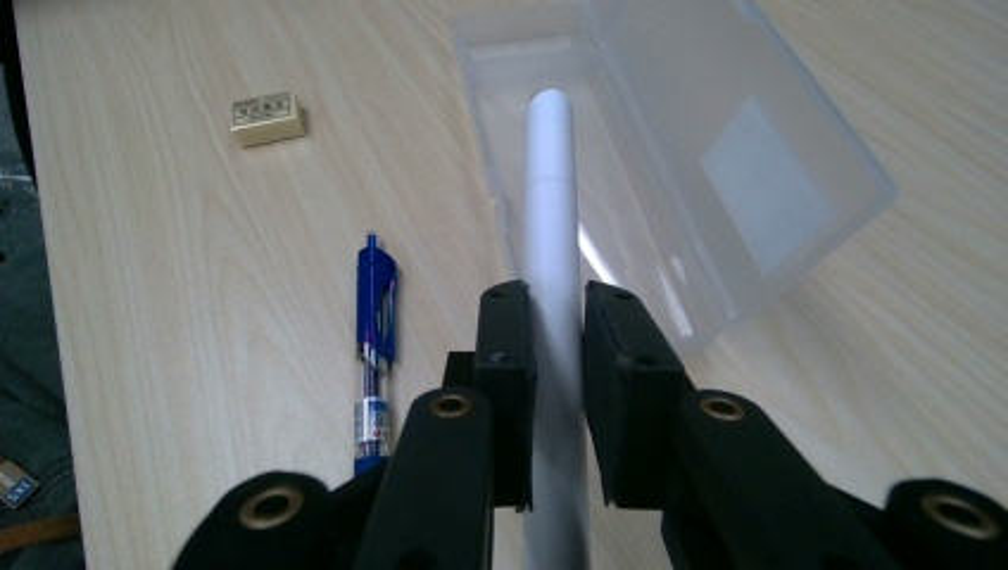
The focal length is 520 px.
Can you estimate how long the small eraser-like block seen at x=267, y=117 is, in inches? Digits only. 1.3
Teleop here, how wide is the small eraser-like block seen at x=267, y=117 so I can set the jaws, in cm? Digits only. 2.3
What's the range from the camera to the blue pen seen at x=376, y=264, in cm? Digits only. 21.0
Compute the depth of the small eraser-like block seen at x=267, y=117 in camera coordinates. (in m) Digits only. 0.251
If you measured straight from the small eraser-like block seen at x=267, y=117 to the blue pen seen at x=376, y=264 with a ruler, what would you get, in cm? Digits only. 10.6
